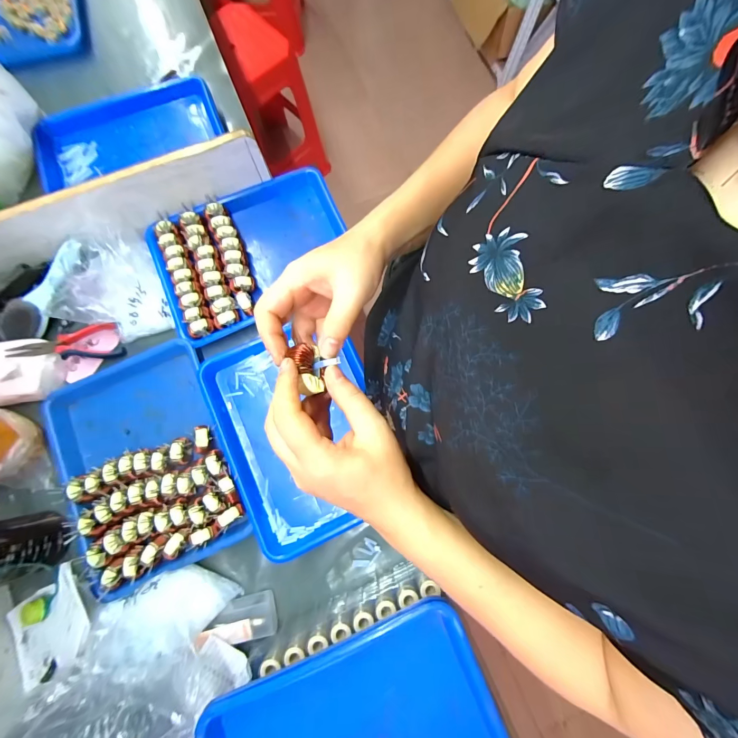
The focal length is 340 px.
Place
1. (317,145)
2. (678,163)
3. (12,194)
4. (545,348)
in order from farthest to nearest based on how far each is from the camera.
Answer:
(317,145), (12,194), (545,348), (678,163)

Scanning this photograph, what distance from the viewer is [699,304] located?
0.119 metres

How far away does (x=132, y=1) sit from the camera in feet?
2.409

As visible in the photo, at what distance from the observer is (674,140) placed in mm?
131

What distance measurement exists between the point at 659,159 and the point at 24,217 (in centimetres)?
74.9

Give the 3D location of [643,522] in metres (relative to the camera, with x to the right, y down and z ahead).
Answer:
(0.112, 0.063, 0.140)

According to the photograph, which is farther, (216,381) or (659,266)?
(216,381)

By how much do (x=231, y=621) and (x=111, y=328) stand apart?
1.641 ft

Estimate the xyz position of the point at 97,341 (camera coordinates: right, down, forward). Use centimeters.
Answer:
(-45.7, -4.6, 57.6)

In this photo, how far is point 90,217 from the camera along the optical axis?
0.550m

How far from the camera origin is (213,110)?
68.2cm

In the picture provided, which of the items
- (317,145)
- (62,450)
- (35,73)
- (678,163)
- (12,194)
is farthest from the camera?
(317,145)

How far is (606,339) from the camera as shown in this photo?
14.6 cm

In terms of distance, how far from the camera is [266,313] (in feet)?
0.855

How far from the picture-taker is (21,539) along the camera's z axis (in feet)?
1.491

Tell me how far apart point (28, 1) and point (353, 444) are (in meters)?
1.160

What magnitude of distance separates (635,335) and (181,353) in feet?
2.000

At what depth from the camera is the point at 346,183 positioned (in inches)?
64.07

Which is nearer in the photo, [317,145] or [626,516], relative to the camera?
[626,516]

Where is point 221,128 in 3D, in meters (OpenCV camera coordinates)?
(-0.297, -0.486, 0.691)

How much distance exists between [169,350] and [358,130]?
155.6 cm

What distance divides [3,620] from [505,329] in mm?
743

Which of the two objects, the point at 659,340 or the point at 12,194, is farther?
the point at 12,194
